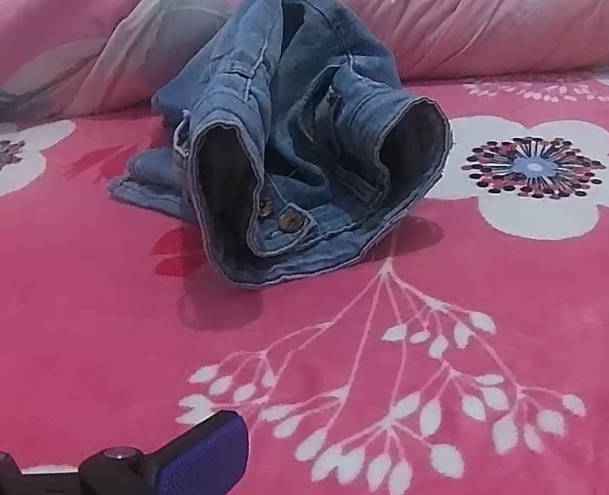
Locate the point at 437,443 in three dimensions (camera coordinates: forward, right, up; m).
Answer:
(0.275, 0.063, -0.096)

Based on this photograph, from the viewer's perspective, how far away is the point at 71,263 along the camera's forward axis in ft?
1.467

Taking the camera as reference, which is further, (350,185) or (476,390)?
(350,185)

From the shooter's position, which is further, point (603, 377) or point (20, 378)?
point (20, 378)

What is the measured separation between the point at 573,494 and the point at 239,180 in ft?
0.795

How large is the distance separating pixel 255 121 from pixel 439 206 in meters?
0.210

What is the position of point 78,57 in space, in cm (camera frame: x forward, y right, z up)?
(67.9, -28.8, 23.2)

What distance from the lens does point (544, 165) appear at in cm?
53.5

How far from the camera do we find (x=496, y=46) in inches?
27.86

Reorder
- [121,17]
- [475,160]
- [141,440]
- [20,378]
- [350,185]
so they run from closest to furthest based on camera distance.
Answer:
[141,440], [20,378], [350,185], [475,160], [121,17]

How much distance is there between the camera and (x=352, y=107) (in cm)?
41.6

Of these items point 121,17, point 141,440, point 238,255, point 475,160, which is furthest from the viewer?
point 121,17

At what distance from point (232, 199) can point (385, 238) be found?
0.468 ft

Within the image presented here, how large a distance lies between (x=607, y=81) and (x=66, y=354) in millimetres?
775

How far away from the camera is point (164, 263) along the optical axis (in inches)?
17.15

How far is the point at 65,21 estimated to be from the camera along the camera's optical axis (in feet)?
2.113

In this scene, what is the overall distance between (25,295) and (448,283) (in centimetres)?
30.9

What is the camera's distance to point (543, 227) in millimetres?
442

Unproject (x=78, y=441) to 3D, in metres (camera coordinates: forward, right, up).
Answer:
(0.293, -0.125, -0.099)

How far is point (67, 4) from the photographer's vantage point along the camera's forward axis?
2.081 ft

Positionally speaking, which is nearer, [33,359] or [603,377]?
[603,377]

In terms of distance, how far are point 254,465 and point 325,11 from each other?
372 millimetres

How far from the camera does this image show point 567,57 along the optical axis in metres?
0.742
